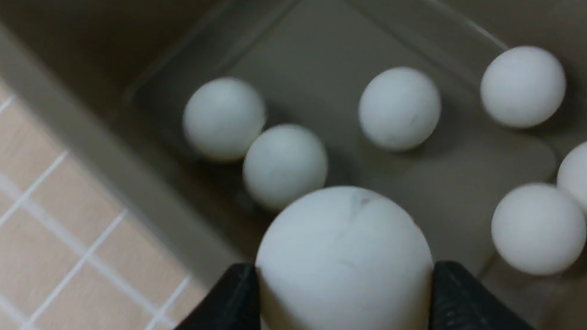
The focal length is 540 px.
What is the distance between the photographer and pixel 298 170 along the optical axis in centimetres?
24.6

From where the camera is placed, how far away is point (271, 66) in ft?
0.988

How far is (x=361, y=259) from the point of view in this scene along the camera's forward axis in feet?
0.349

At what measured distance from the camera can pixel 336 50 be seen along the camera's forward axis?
303 millimetres

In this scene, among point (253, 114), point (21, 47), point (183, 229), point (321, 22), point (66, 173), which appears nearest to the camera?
point (183, 229)

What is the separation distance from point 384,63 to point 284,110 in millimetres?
62

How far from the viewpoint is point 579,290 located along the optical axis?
0.240 m

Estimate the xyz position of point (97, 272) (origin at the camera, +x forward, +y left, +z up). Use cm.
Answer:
(26.7, 9.4, -5.2)

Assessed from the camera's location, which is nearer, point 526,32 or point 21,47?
point 21,47

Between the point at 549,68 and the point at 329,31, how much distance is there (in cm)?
12.1

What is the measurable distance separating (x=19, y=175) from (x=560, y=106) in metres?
0.288

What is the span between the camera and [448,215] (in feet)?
0.869

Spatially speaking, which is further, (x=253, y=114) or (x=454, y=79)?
(x=454, y=79)

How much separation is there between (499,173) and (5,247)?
249 mm

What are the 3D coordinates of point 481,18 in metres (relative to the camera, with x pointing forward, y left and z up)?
(0.306, -0.109, 0.085)

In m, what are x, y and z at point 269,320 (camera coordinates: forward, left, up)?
(0.114, 0.005, -0.033)

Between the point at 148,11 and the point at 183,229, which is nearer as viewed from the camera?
the point at 183,229

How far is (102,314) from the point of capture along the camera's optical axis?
0.260 meters

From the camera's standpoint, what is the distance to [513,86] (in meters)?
0.262

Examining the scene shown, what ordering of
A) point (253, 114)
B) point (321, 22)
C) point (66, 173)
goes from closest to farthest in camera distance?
point (253, 114)
point (66, 173)
point (321, 22)

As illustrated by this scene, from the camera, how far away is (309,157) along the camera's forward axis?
0.246 m

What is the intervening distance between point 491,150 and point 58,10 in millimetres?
220

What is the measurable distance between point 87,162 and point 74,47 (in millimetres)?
102
